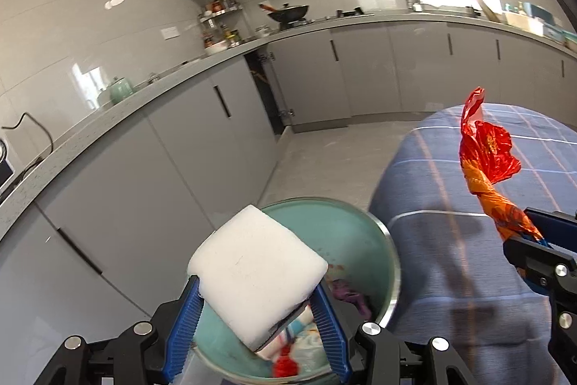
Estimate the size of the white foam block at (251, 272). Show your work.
Physical size ≈ 5.3 cm
Endpoints: (215, 312), (291, 231)
Size in the image = √((291 - 215)² + (312 - 231)²) = 111 px
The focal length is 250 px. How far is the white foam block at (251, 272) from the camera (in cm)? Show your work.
Distance = focal length · physical size / size in the image = 250 · 5.3 / 111 = 11.9 cm
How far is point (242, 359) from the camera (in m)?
0.271
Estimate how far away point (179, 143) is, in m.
0.740
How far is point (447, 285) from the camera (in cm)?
13.8
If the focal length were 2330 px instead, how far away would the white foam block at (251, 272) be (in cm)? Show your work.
Distance = focal length · physical size / size in the image = 2330 · 5.3 / 111 = 111.3 cm
